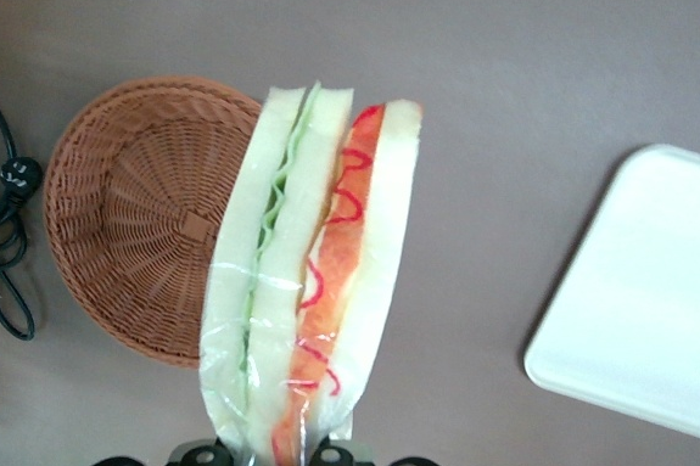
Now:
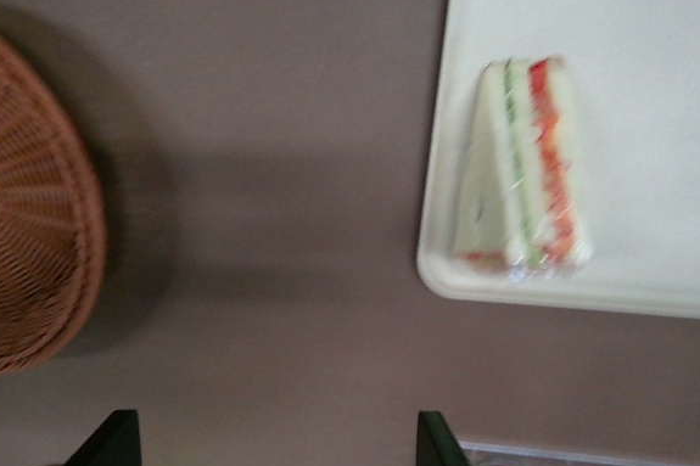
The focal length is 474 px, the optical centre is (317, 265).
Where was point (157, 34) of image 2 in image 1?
hidden
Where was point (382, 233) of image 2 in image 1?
[504, 331]
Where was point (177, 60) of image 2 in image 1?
hidden
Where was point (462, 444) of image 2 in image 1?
out of view
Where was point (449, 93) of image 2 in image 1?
[582, 255]
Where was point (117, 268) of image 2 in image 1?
hidden
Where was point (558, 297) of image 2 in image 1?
[610, 402]
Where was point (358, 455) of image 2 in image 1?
out of view
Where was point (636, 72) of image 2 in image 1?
out of view
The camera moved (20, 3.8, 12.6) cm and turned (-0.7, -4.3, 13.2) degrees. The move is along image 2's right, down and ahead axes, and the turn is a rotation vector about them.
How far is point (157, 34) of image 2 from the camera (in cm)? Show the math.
In image 1: hidden, so can't triangulate
Estimated depth: about 33.1 cm
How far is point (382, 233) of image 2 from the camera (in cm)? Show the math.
In image 1: (504, 331)
Lens distortion: small
Without the rotation = (504, 331) rotated by (0.7, 4.3, -13.2) degrees = (556, 277)
Parallax in x = 556 - 382 = 174 px
Pixels from centre = 556 - 317 = 239 px
Depth = (focal length * move right - pixels from centre * move ahead) / parallax = (474 * 20 - 239 * 12.6) / 174 = (9480 - 3011.4) / 174 = 6468.6 / 174 = 37.2 cm
